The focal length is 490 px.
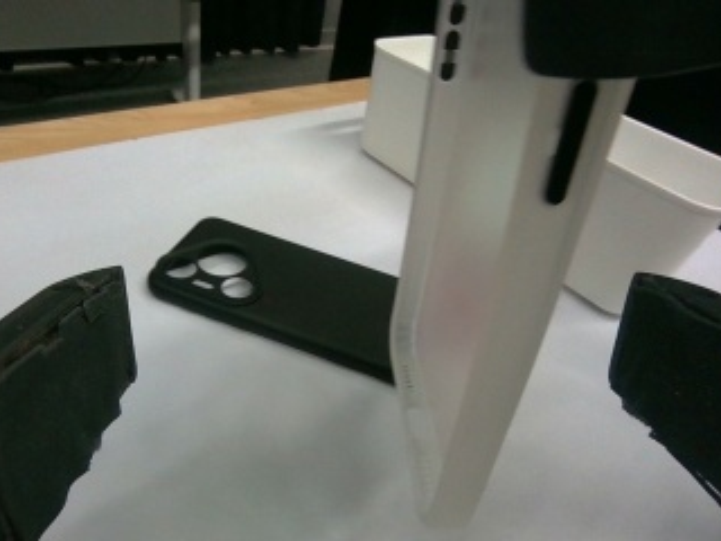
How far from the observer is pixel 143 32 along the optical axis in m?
1.59

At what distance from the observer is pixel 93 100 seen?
175.8cm

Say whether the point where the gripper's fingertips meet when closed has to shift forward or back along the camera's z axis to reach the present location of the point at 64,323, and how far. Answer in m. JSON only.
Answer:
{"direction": "back", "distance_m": 0.047}

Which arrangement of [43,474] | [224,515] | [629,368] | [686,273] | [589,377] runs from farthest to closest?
[686,273] → [589,377] → [224,515] → [629,368] → [43,474]

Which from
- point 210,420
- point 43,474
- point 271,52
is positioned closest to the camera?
point 43,474

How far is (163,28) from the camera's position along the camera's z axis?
162.5cm

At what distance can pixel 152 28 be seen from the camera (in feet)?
5.25

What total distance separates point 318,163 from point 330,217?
0.08 m

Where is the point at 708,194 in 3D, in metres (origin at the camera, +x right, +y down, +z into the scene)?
(0.238, -0.052, 0.352)

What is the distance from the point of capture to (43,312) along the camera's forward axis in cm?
6.7

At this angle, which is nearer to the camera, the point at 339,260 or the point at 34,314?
the point at 34,314

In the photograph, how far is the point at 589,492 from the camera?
236 millimetres

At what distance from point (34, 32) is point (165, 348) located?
162.4 centimetres

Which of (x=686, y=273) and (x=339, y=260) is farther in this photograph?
(x=686, y=273)

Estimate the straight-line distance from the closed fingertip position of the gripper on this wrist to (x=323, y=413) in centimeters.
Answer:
13.7

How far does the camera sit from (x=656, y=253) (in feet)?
1.00

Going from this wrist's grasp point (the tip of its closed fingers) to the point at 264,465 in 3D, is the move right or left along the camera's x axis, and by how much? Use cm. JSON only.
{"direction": "left", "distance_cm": 4.3}

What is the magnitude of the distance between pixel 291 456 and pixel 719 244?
43.8cm

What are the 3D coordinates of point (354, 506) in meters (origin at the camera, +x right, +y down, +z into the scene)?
(-0.003, 0.098, 0.204)

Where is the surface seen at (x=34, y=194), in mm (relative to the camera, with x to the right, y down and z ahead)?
(-218, -51, 311)

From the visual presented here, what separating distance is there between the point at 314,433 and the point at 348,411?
2.1cm

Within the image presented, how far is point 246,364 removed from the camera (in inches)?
9.71

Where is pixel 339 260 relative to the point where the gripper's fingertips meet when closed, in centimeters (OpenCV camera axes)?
(-1.6, -1.4, 19.7)

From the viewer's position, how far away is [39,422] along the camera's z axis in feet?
0.20

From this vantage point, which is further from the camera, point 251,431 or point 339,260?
point 339,260

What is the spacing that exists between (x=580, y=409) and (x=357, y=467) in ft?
0.44
